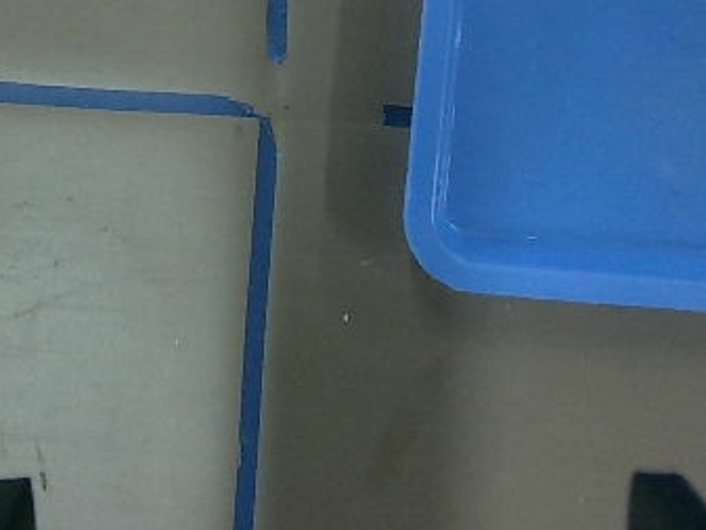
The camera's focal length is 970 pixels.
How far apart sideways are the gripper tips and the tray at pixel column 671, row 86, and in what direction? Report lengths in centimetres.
right by 18.7 centimetres
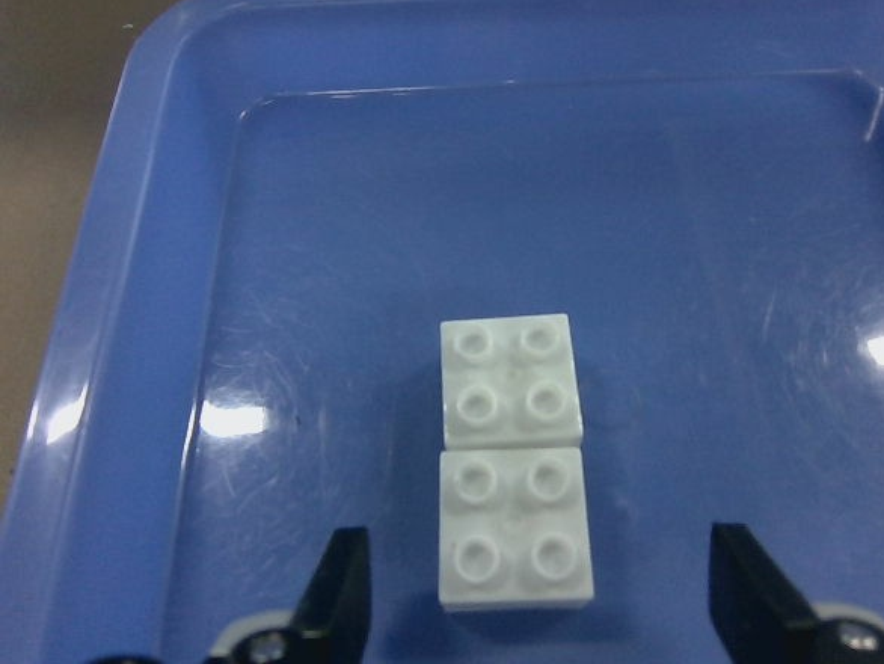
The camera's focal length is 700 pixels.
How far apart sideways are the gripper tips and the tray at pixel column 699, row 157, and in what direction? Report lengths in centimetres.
right by 5.7 centimetres
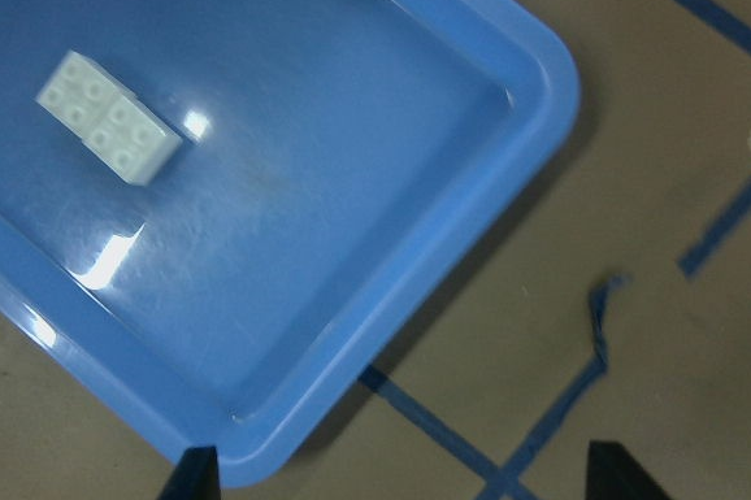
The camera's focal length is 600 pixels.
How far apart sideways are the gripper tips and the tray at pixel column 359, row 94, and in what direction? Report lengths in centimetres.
left by 1.0 centimetres
